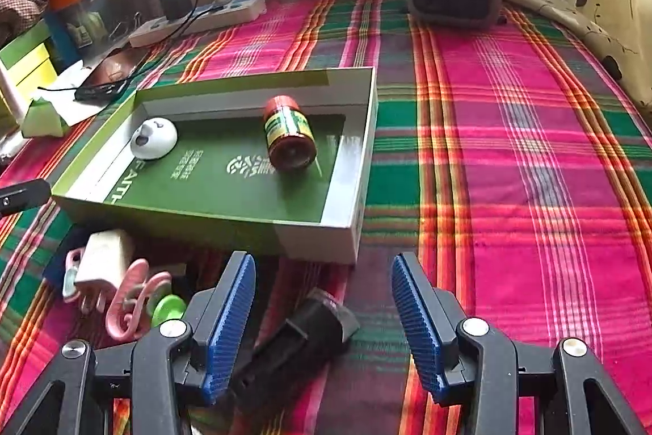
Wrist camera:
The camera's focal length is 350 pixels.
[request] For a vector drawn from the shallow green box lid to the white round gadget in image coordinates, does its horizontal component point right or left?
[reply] left
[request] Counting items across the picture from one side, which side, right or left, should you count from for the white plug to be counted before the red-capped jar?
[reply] left
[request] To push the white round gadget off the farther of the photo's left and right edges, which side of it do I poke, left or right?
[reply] left
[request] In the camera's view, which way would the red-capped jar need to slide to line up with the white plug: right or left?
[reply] left
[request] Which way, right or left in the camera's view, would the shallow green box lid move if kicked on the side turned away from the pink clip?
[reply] left
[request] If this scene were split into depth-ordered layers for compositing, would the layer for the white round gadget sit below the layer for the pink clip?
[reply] yes
